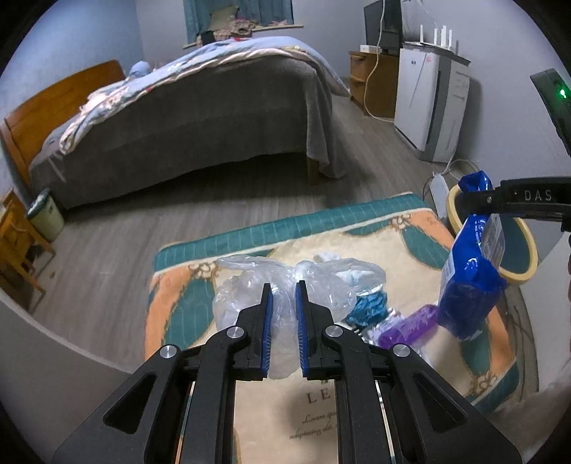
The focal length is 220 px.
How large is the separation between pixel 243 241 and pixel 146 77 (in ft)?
2.85

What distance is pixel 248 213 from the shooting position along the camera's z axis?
0.75 m

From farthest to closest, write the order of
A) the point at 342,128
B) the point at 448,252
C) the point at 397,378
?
the point at 342,128
the point at 448,252
the point at 397,378

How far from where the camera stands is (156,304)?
0.923ft

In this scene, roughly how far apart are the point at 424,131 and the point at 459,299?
1072mm

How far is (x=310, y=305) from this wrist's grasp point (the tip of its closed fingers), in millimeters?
39

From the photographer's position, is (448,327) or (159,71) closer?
(448,327)

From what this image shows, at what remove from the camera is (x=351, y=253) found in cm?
32.1

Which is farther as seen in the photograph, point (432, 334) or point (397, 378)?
point (432, 334)

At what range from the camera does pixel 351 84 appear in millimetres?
1490

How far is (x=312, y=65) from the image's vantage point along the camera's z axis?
1.754 ft

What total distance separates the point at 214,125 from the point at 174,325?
2.089 feet

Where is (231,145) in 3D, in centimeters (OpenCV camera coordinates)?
(-19.1, -31.4, 70.3)

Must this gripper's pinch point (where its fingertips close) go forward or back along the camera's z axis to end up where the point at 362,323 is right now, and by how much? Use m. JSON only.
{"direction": "forward", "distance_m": 0.097}

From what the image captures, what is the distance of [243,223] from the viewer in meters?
0.72

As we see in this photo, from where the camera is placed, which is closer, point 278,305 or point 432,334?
point 278,305

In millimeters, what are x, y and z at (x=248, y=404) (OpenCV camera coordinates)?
(-43, 193, 194)

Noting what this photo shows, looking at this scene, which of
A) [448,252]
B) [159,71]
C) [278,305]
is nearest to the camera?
[278,305]

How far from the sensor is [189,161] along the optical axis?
75.0cm

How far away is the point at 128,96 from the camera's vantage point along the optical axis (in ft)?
1.83

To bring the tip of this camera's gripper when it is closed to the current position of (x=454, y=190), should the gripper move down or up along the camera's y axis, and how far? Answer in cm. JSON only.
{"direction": "up", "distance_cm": 13.0}

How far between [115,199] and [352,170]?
123.6 cm

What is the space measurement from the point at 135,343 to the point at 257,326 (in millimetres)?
628

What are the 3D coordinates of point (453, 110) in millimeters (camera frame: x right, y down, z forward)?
(804, -601, 696)

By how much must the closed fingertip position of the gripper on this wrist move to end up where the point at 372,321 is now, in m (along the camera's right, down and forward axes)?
(0.104, 0.068, 0.105)

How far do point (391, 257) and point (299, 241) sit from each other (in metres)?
0.14

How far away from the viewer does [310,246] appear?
333 millimetres
